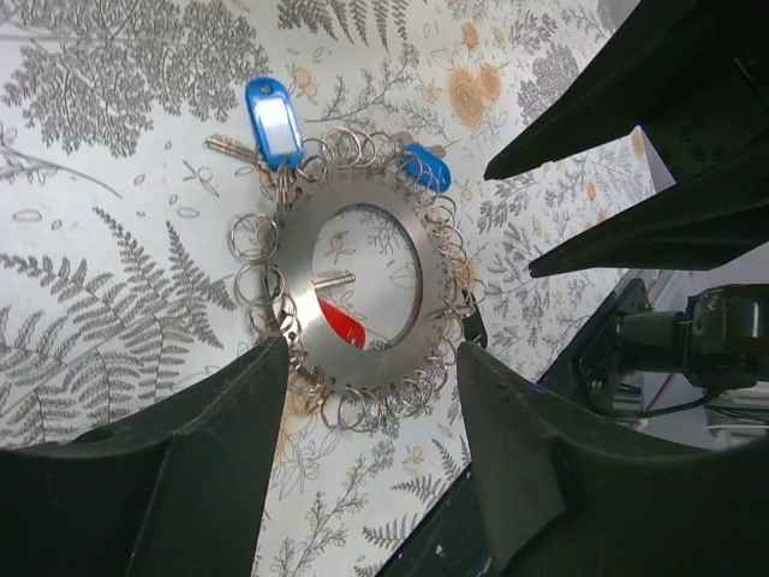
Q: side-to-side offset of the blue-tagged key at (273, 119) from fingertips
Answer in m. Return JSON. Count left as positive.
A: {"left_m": 0.052}
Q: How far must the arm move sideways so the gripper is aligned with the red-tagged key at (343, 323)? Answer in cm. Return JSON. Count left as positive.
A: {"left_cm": 1.7}
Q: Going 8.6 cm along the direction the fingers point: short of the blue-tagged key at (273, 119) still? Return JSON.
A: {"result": true}
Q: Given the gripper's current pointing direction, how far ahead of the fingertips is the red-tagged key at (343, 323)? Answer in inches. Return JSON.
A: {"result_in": 2.8}
